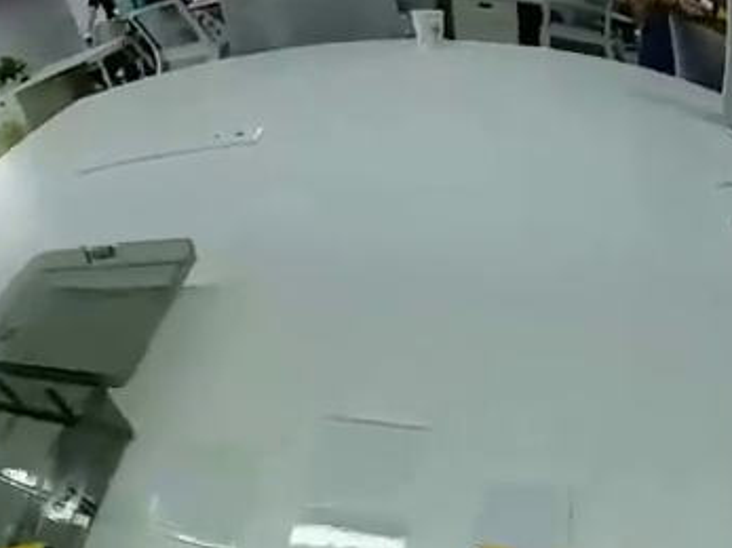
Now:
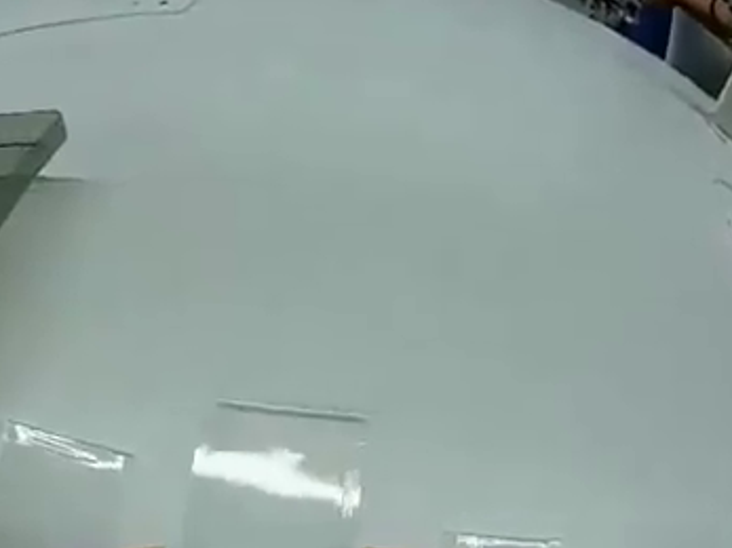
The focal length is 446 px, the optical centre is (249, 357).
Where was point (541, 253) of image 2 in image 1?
[546, 295]
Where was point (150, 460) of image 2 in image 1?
[278, 460]
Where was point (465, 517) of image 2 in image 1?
[493, 480]
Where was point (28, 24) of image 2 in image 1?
[127, 156]
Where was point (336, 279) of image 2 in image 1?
[393, 338]
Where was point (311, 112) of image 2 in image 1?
[367, 220]
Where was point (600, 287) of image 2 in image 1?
[598, 310]
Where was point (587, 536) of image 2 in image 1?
[597, 490]
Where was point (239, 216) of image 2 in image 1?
[324, 304]
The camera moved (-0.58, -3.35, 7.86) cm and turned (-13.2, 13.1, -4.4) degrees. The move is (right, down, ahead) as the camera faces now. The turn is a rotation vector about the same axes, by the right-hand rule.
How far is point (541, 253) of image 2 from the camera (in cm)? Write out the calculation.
In image 1: (546, 295)
Lens distortion: too large to triangulate
Depth by eye ≈ 17.7 cm
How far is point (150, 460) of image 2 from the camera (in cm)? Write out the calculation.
In image 1: (278, 460)
Lens distortion: small
Without the rotation = (278, 460) rotated by (13.2, -13.1, 4.4) degrees = (172, 354)
Shift in y = 354 − 460 = -106 px
Pixels from centre = 354 − 357 = -3 px
Depth = (focal length × move down − pixels from centre × move ahead) ÷ shift = (446 × (-3.35) − (-3) × 7.86) ÷ (-106) = (-1494.1 − (-23.58)) ÷ (-106) = -1470.52 ÷ (-106) = 13.9 cm
